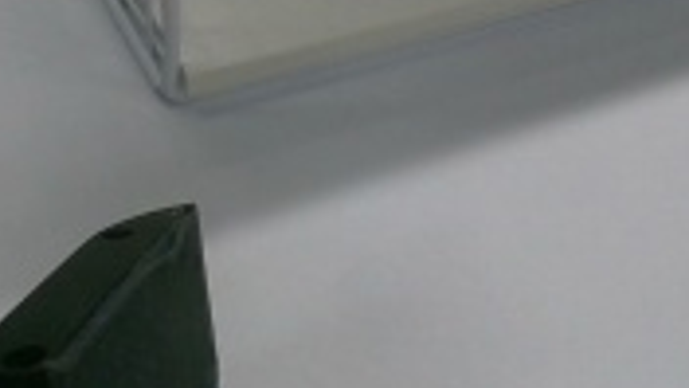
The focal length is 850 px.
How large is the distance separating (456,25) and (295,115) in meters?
0.07

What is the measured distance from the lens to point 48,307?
3.35 inches

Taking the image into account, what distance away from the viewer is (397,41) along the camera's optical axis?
28.0cm

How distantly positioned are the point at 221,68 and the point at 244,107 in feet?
0.05

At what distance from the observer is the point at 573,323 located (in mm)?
237

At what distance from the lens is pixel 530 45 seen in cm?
30.4

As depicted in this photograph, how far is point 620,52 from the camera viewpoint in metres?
0.31

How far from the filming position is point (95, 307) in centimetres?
8.4

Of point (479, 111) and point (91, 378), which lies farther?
point (479, 111)

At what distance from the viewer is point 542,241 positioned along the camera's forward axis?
0.832ft

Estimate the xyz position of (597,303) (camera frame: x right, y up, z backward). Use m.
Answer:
(0.075, -0.032, -0.243)

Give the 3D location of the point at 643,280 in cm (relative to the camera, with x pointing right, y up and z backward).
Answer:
(9.2, -2.6, -25.1)

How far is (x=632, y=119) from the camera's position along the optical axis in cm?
29.1

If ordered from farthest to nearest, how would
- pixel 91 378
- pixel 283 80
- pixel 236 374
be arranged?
1. pixel 283 80
2. pixel 236 374
3. pixel 91 378

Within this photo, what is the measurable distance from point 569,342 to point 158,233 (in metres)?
0.16

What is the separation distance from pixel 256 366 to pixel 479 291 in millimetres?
67

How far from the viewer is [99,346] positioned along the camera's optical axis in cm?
8.0

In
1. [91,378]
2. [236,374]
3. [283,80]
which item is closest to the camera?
[91,378]

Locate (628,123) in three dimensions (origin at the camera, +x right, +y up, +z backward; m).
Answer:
(0.098, 0.024, -0.289)

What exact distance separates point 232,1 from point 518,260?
0.12m

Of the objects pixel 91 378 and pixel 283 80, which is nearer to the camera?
pixel 91 378

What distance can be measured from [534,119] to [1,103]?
16.1cm
